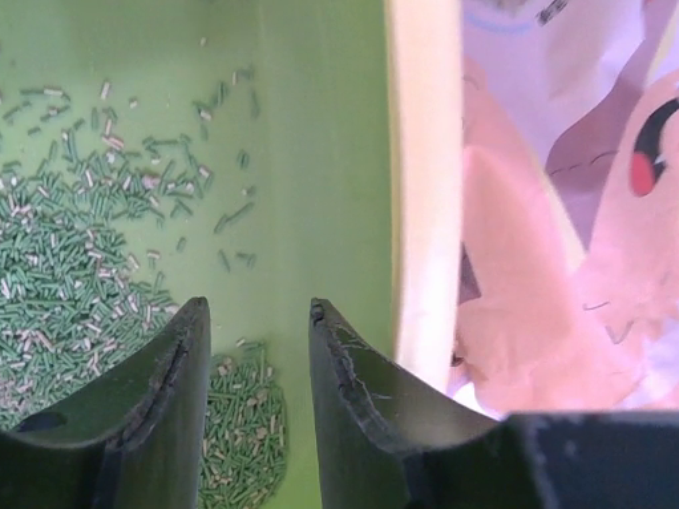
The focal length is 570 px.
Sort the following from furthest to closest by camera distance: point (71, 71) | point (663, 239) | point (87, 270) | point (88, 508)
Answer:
point (663, 239) > point (87, 270) > point (71, 71) > point (88, 508)

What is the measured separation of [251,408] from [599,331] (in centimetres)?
15.4

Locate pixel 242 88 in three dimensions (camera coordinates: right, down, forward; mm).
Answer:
(-39, -67, 225)

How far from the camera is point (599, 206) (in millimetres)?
230

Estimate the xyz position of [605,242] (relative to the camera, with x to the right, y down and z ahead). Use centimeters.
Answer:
(10.2, -0.5, 23.8)

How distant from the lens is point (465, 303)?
0.239 meters

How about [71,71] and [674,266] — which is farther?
[674,266]

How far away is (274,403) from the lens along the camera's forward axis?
10.54 inches

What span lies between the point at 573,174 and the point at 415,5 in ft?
0.378

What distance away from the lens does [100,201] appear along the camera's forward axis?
219 mm

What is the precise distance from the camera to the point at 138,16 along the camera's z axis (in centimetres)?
20.5

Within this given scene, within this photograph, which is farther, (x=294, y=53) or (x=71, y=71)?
(x=294, y=53)

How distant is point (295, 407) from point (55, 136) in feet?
0.528

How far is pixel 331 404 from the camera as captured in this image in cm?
9.8

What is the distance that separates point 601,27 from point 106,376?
0.200m

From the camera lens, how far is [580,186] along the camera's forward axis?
0.224 m

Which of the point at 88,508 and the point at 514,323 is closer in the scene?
the point at 88,508

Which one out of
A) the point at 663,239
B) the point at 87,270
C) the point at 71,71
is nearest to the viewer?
the point at 71,71

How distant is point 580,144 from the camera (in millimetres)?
218

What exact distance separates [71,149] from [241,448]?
15.5cm

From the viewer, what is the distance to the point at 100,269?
226 millimetres

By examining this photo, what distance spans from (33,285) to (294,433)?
0.452 feet

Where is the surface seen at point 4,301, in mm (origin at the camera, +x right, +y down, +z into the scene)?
(-136, 19, 217)
